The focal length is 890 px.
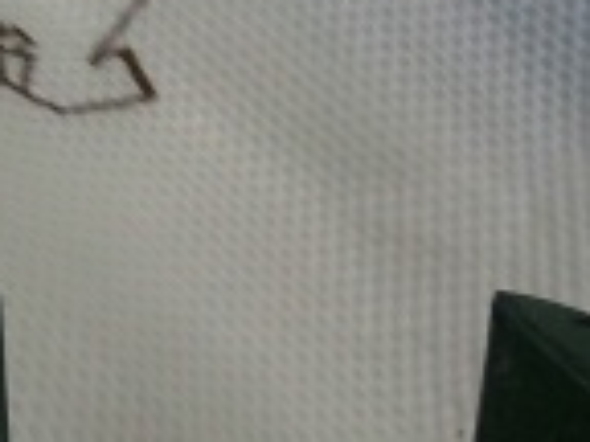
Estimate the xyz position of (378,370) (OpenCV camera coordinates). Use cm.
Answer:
(1.6, 2.9, 17.3)

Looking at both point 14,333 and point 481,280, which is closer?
point 14,333

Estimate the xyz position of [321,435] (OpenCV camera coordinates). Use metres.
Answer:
(0.005, 0.040, 0.164)

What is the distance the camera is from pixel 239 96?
0.198m

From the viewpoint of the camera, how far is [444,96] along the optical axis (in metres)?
0.201

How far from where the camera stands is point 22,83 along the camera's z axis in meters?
0.189

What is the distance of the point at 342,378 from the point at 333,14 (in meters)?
0.084

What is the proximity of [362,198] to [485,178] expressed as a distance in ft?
0.085

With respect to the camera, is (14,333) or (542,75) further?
(542,75)

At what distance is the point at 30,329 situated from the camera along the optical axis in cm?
15.9

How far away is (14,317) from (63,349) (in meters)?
0.011

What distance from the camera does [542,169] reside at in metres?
0.197

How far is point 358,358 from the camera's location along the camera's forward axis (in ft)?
0.571

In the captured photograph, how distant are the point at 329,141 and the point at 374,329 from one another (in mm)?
43

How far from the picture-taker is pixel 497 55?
0.675ft

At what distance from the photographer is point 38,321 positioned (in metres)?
0.160

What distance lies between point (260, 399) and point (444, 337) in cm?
3.9

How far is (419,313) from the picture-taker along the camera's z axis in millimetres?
181

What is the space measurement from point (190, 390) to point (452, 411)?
0.163 ft

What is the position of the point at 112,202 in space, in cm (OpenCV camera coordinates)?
(-3.7, -0.4, 17.9)

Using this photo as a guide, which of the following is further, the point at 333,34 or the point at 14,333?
the point at 333,34
